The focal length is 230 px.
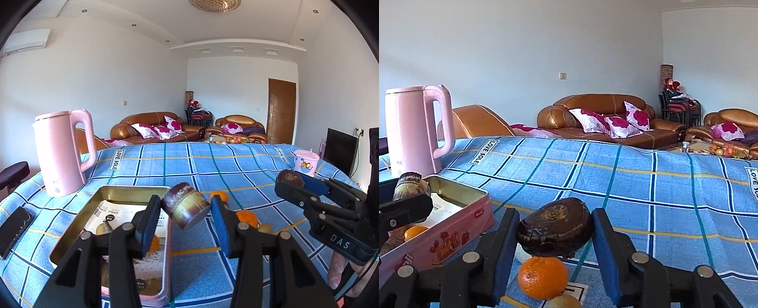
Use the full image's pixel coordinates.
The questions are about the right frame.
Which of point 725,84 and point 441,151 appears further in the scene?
point 725,84

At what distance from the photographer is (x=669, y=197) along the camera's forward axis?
0.359 meters

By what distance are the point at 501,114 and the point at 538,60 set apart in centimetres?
82.5

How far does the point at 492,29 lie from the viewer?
2.192 m

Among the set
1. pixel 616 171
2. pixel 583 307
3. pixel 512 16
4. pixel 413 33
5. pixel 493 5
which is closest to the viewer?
pixel 583 307

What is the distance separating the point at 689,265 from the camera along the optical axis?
21.0cm

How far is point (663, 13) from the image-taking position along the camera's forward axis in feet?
12.445

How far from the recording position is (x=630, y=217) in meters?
0.320

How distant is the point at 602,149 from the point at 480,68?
2.238 metres

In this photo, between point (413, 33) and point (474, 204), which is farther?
point (413, 33)

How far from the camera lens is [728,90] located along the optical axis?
3138 millimetres

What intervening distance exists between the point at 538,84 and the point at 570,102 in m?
0.455

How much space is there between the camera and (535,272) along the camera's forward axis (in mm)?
179

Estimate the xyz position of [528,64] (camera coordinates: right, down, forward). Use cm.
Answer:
(-48.0, -109.5, 255.2)

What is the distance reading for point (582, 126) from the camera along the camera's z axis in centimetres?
248.4

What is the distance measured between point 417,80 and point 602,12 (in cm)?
282.3

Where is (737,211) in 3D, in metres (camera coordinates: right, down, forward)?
(0.300, 0.100, 0.303)
